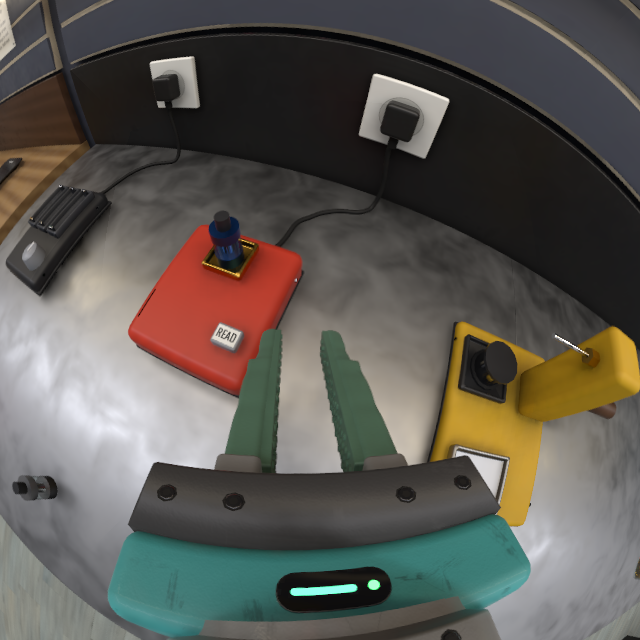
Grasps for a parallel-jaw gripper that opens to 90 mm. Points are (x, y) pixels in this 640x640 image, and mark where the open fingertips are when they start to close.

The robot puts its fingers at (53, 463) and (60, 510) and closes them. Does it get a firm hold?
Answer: No

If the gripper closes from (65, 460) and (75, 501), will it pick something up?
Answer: No

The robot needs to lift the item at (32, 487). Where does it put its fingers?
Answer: [[33, 465], [43, 510]]

